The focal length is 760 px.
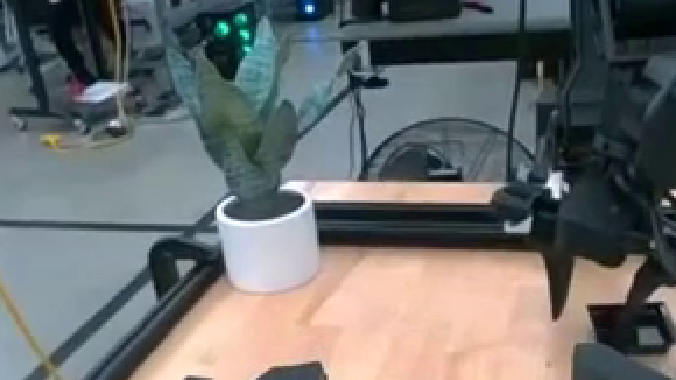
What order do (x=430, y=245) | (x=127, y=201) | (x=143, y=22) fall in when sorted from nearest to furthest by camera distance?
(x=430, y=245) → (x=127, y=201) → (x=143, y=22)

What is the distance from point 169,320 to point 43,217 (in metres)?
2.940

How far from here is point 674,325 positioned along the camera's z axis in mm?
597

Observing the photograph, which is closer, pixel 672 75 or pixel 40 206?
pixel 672 75

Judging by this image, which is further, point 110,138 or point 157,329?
point 110,138

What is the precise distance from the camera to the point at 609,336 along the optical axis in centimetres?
58.9

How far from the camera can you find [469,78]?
8.214ft

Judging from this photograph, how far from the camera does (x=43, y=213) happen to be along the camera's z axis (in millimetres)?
3428

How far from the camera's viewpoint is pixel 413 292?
69.8cm

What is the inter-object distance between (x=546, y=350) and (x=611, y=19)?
0.259 meters

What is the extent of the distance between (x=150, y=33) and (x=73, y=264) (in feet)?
8.170

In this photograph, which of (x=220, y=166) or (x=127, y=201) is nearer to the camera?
(x=220, y=166)

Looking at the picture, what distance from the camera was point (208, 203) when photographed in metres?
3.336

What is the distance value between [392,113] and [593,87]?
1625 mm

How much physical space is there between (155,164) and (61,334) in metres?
1.596

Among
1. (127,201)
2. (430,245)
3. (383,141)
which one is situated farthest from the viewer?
(127,201)

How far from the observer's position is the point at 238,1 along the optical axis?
5343 mm

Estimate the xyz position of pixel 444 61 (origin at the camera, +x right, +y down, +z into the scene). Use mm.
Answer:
(166, -197, 1182)

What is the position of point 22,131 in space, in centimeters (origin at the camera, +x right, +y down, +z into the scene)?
(-193.7, -35.1, 475.3)

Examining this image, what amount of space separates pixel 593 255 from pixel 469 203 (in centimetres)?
34.5

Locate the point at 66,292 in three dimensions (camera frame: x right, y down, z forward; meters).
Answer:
(-0.956, 0.366, 2.686)

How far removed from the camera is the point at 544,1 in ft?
3.862

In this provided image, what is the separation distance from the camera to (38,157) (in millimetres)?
4219
